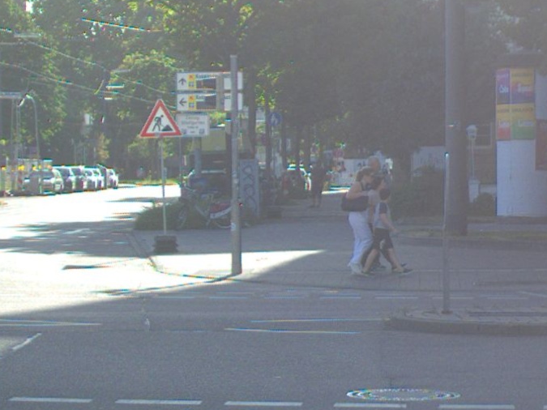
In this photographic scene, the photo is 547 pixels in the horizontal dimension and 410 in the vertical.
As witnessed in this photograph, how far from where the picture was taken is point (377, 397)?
18.7 meters

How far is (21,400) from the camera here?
18483 mm

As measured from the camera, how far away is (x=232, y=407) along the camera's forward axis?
59.3 ft

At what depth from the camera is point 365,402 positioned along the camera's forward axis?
18.5 metres

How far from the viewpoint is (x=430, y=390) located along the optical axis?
19412mm

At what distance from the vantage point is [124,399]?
18.5 meters

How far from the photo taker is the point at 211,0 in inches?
3020
